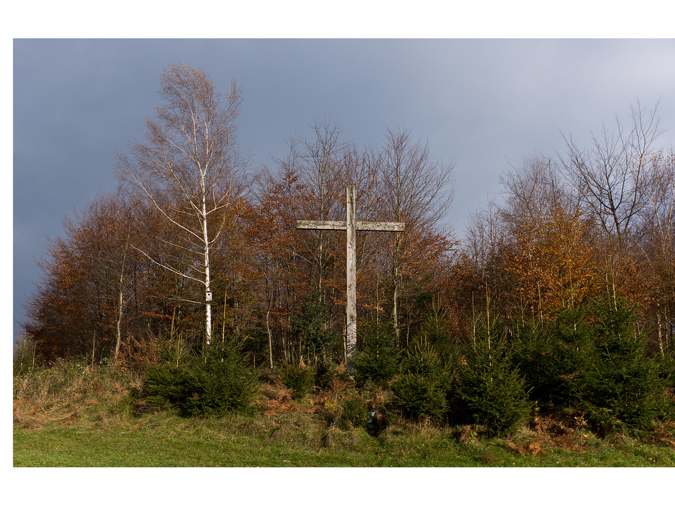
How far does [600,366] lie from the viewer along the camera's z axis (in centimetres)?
729

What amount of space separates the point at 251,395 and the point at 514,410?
5.59m

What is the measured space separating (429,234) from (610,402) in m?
9.55

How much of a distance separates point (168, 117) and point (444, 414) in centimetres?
1176

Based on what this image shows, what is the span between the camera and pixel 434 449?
6986 mm

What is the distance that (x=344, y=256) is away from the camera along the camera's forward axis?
51.2 feet

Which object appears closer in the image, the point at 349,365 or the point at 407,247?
the point at 349,365

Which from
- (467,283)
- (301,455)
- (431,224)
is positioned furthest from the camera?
(467,283)

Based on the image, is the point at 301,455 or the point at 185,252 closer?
the point at 301,455

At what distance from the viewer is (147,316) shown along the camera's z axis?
1903 centimetres

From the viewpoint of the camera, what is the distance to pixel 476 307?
1812cm

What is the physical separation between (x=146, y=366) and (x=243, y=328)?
239 inches

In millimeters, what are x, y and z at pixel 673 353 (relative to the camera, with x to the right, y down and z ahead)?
(8703, 2593, 10106)

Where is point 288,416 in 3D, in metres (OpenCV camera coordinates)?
(-1.07, 3.59, 8.90)

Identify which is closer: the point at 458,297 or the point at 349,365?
the point at 349,365

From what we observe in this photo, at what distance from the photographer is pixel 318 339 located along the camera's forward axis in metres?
13.6

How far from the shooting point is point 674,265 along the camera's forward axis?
13.8 metres

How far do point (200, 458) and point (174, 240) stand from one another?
12.3 meters

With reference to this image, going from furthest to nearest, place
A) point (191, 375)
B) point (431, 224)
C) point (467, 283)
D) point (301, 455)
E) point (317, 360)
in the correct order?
point (467, 283) → point (431, 224) → point (317, 360) → point (191, 375) → point (301, 455)

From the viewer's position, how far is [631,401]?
7015 mm

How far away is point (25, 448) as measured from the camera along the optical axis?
772 cm

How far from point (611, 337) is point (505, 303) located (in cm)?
1124

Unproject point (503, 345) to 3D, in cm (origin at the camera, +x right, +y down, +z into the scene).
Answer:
(340, 189, 814)
